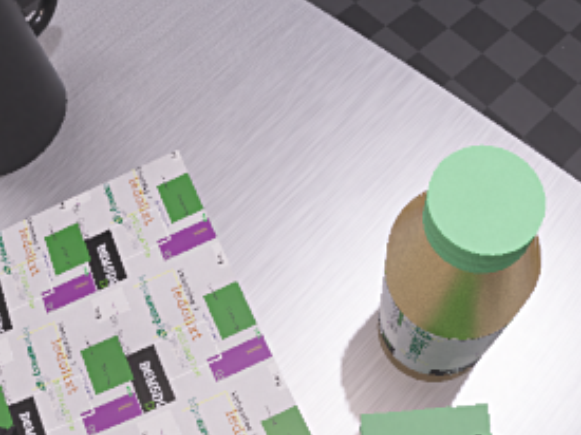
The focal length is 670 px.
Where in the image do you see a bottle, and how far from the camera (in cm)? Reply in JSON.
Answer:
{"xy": [461, 262], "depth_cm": 16.1}

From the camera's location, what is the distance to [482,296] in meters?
0.173

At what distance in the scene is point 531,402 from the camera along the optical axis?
0.250 metres

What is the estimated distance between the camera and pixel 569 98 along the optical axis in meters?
0.308

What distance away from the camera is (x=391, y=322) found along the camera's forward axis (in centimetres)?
21.9
